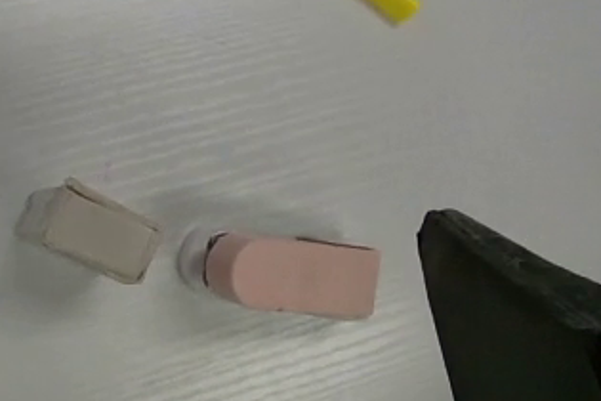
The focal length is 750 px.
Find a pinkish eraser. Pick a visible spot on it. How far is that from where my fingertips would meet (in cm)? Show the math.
Where the fingertips would meet: pixel (197, 224), depth ≈ 14.9 cm
Pinkish eraser: pixel (262, 274), depth ≈ 22.2 cm
Forward = object depth − fingertip depth = 22.2 − 14.9 = 7.3 cm
Right of the fingertips ≈ 1.6 cm
Down from the fingertips ≈ 2.3 cm
Total distance = √(forward² + right² + down²) = √(7.3² + 1.6² + 2.3²) = 7.8 cm
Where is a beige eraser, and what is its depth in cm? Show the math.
Location: (71, 218)
Opposite edges: (75, 260), (106, 198)
Size in pixels = √((106 − 75)² + (260 − 198)²) = 69 px
True size ≈ 1.7 cm
Depth = focal length × true size / size in pixels = 750 × 1.7 / 69 = 18.5 cm
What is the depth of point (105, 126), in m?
0.243
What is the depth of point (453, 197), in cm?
28.9
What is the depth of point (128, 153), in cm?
24.6
